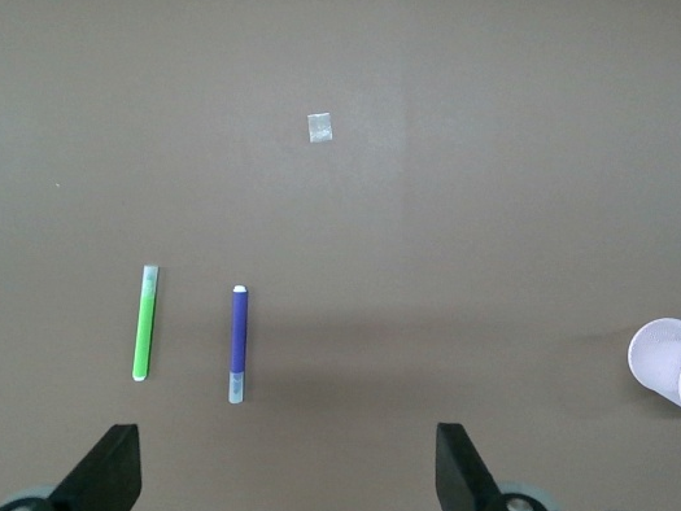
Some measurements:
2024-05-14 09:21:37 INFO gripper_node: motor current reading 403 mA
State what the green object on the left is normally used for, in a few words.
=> Writing or drawing
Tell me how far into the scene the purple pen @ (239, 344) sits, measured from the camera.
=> 56.4 cm
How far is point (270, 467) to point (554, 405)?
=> 32.8 cm
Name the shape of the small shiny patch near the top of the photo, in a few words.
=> Roughly square
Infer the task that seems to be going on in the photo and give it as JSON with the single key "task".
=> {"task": "picking up pens, possibly to put them in the white cup"}
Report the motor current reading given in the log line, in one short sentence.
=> The motor current reading is 403 mA.
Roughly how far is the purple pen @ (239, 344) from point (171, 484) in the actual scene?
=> 18.8 cm
